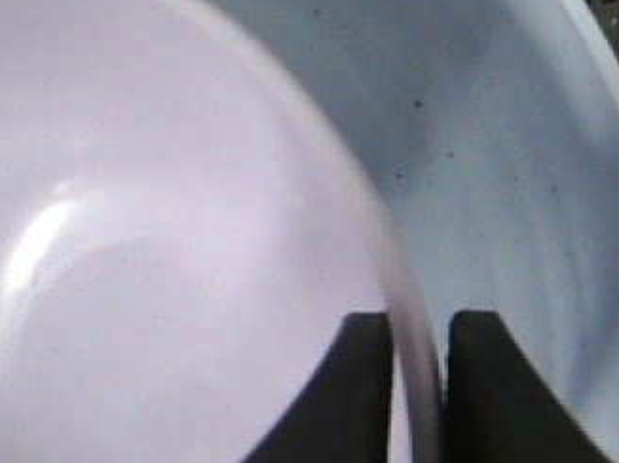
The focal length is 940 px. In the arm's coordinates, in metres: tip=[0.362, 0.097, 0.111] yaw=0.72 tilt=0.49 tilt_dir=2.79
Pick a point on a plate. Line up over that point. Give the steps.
Plate: pixel (519, 158)
Going straight down, the gripper lands at: (424, 381)
Offset right in the picture ≈ 0.008 m
Offset up in the picture ≈ 0.030 m
Picture right, in the arm's axes = (cos(yaw), sin(yaw)) = (cos(0.72), sin(0.72)) = (0.752, 0.659)
Picture up, in the arm's axes = (-sin(yaw), cos(yaw)) = (-0.659, 0.752)
Move = offset right × picture right + offset up × picture up = 0.008 × (0.752, 0.659) + 0.030 × (-0.659, 0.752) = (-0.014, 0.028) m
New position = tip + move = (0.362, 0.097) + (-0.014, 0.028) = (0.348, 0.125) m
Distance to move = √((-0.014)² + 0.028²) = 0.031 m
Lined up before moving (within 0.02 m)? 0.031 ≥ 0.02, so no
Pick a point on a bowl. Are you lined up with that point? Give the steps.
Bowl: pixel (65, 291)
Going straight down, the gripper lands at: (424, 381)
Offset right in the picture ≈ -0.075 m
Offset up in the picture ≈ 0.006 m
Picture right, in the arm's axes = (cos(yaw), sin(yaw)) = (cos(0.72), sin(0.72)) = (0.752, 0.659)
Picture up, in the arm's axes = (-sin(yaw), cos(yaw)) = (-0.659, 0.752)
Move = offset right × picture right + offset up × picture up = -0.075 × (0.752, 0.659) + 0.006 × (-0.659, 0.752) = (-0.060, -0.045) m
New position = tip + move = (0.362, 0.097) + (-0.060, -0.045) = (0.302, 0.052) m
Distance to move = √((-0.060)² + (-0.045)²) = 0.075 m
Lined up (within 0.02 m)? 0.075 ≥ 0.02, so no
